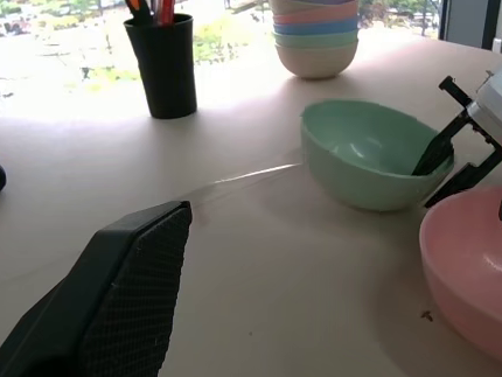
Does the green bowl at (363, 146) measure wider than 6 centimeters across? Return JSON.

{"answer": true}

nearer the camera? the green bowl at (363, 146) or the pink bowl at (461, 298)
Return JSON.

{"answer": "pink bowl"}

Q: distance between the pink bowl at (461, 298) and the green bowl at (363, 146) (centimeters)? Return JSON.

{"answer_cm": 22.5}

